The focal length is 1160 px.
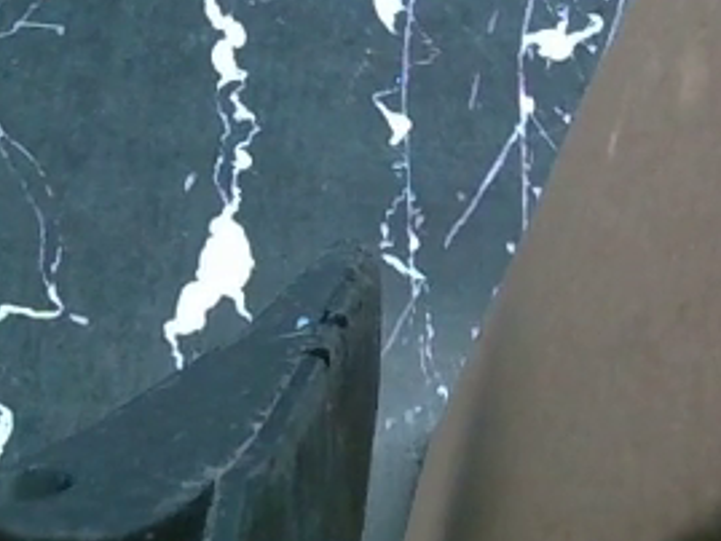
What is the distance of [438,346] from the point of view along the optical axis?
0.235m

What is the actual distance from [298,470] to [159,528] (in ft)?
0.106

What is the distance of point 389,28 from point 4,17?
86 mm

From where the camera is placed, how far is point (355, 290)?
0.133 metres

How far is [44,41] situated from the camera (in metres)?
0.261

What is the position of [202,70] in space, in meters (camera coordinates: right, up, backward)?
(-0.035, 0.045, -0.261)

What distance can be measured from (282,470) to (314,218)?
162mm

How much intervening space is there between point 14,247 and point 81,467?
160mm

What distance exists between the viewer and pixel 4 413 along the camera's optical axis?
0.222 meters

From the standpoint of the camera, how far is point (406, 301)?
0.783ft

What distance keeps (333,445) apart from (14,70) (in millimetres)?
176

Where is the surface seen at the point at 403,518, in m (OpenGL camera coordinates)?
(0.009, -0.044, -0.217)

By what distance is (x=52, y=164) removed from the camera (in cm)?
24.7

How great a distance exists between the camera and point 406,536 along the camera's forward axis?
0.212 m

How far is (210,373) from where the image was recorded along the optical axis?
107 mm

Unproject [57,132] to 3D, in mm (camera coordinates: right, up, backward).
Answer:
(-63, 30, -250)

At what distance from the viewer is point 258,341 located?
0.382 feet
